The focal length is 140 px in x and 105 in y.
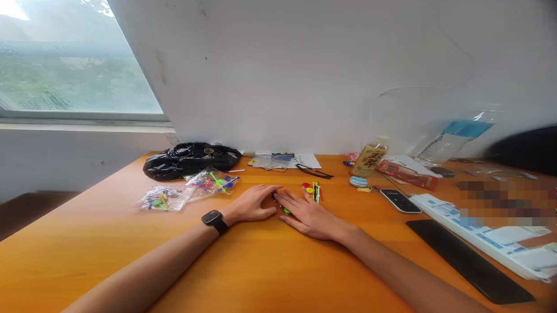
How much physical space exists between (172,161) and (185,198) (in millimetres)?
193

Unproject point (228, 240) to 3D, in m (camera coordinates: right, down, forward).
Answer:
(-0.107, 0.238, 0.295)

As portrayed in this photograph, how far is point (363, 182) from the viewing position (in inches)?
19.52

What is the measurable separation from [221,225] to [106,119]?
2.895 ft

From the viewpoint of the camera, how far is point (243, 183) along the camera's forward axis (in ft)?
1.558

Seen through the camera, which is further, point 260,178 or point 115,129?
point 115,129

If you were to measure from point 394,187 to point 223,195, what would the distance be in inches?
22.11

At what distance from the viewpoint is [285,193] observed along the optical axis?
1.367 feet

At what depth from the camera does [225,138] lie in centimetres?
61.5

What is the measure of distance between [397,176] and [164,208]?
2.567ft

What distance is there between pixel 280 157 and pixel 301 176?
14.6cm

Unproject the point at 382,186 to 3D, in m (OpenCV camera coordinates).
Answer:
(0.346, 0.134, 0.507)

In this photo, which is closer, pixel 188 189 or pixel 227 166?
pixel 188 189

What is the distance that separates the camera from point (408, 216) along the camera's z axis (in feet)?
1.341

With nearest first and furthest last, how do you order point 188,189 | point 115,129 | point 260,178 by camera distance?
point 188,189, point 260,178, point 115,129

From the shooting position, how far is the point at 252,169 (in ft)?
1.799

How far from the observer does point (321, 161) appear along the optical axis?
2.095 feet

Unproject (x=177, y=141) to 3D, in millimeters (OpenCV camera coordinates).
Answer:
(-453, -92, 591)

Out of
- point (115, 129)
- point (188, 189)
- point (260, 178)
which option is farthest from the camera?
point (115, 129)

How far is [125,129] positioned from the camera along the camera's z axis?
593mm

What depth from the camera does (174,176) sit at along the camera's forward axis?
46.0cm

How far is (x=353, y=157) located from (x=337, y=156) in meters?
0.066
